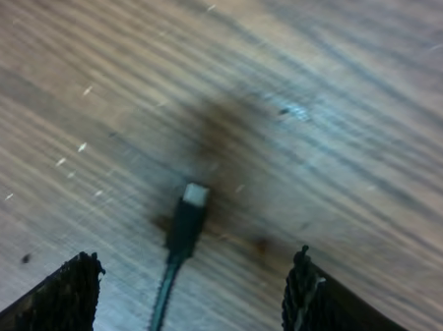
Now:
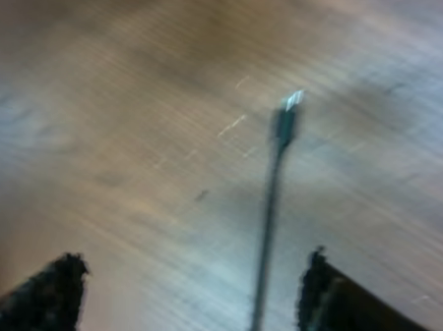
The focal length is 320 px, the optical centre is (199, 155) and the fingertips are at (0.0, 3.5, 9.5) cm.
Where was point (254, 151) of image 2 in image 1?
[106, 192]
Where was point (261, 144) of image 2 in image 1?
[114, 183]
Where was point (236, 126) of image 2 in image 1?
[78, 155]
